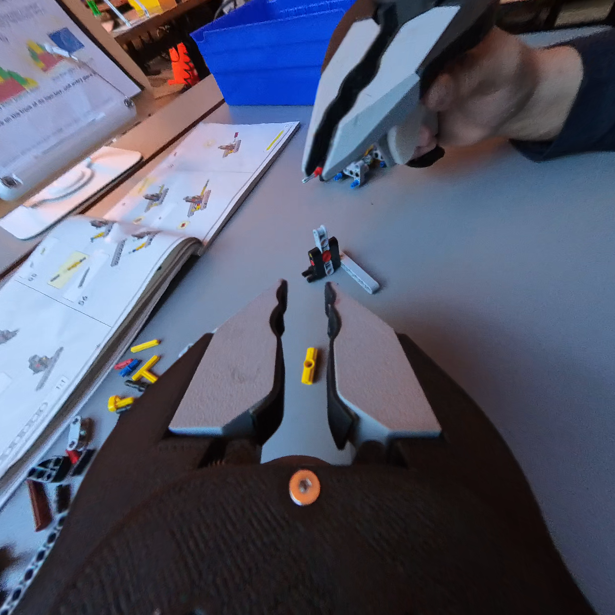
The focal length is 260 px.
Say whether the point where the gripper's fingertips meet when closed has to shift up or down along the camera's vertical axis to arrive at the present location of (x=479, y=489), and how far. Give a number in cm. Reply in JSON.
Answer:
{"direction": "down", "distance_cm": 5.2}

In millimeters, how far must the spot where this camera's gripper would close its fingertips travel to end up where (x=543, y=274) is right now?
170

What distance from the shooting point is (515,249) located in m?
0.198

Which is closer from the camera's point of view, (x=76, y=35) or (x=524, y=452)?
(x=524, y=452)

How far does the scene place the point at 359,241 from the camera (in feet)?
0.777

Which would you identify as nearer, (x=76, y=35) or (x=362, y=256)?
(x=362, y=256)

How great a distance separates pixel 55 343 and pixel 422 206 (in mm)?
358

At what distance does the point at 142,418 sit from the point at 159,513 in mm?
26

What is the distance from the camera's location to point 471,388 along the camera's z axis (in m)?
0.154

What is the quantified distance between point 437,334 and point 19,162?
0.478 m

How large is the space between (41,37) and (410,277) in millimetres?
533

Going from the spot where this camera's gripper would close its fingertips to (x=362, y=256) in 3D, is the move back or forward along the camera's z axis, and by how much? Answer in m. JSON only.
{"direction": "forward", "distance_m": 0.074}

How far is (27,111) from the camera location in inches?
12.12

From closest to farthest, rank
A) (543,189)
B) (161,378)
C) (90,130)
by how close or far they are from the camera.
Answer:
(161,378), (543,189), (90,130)

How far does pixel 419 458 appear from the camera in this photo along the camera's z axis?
58mm

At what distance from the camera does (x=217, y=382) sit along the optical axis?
76mm

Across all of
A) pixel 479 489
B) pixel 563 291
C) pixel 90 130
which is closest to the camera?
pixel 479 489

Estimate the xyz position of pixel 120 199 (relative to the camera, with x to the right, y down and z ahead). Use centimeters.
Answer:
(-27.3, -15.8, 37.7)

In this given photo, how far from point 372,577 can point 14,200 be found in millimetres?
466

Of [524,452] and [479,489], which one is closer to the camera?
[479,489]

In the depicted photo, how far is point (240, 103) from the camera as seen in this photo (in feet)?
1.583

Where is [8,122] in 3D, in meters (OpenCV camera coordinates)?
(-0.344, -0.213, 0.297)

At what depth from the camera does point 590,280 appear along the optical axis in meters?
0.173

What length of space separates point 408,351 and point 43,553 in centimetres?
23.0

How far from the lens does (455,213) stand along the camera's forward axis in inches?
9.09

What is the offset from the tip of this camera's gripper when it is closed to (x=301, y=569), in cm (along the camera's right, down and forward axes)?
(-0.1, 5.6, -11.2)

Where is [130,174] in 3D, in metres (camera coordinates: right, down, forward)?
(-0.290, -0.218, 0.424)
